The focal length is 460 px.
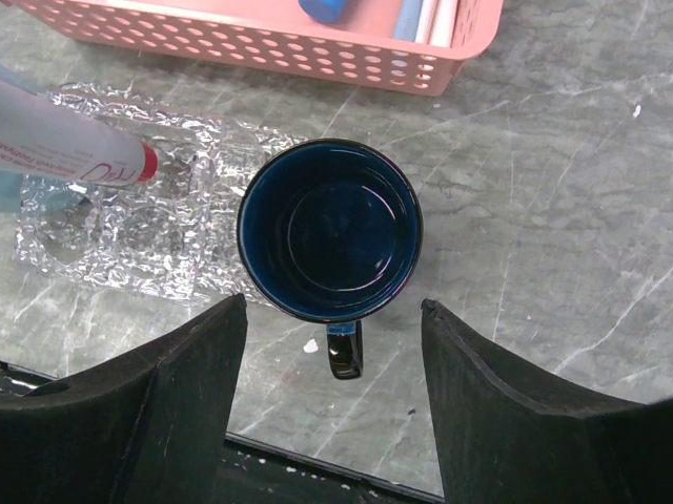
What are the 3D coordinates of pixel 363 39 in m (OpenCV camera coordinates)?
(0.013, -0.105, 0.223)

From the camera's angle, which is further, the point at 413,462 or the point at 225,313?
the point at 413,462

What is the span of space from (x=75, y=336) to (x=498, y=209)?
1.003 feet

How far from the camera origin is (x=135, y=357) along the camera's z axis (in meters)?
0.095

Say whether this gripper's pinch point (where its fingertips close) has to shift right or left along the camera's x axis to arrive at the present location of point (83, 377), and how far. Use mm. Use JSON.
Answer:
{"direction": "left", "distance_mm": 45}

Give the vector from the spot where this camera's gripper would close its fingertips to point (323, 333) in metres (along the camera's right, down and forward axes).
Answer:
(-0.007, 0.037, 0.159)

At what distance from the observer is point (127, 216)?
1.052 ft

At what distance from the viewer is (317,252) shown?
295 millimetres

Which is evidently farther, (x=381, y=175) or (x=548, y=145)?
(x=548, y=145)

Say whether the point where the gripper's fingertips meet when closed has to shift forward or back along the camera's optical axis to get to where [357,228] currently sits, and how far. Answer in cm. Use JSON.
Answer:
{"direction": "forward", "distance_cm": 14.5}

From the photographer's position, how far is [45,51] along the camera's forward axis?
12.96 inches

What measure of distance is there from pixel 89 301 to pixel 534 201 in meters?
0.313

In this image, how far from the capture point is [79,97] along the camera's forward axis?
325 mm

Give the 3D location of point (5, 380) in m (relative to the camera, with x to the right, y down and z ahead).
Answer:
(-0.237, 0.092, 0.330)

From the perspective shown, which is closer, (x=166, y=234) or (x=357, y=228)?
(x=357, y=228)

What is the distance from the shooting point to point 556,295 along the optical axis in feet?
0.961

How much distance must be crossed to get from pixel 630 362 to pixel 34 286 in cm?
41.1

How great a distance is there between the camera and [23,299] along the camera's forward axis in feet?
1.081

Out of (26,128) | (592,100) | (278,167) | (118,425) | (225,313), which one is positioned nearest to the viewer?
(118,425)

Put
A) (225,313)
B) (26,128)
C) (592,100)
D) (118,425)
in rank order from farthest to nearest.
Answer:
(592,100)
(26,128)
(225,313)
(118,425)

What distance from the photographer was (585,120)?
0.959 ft

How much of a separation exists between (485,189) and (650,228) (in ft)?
0.357

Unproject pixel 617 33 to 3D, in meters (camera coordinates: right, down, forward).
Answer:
(0.185, -0.144, 0.291)

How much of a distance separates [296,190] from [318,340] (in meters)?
0.105

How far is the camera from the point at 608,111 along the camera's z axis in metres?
0.291

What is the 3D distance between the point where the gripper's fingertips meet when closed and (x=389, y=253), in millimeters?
143

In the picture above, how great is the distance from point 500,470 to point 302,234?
23.3 cm
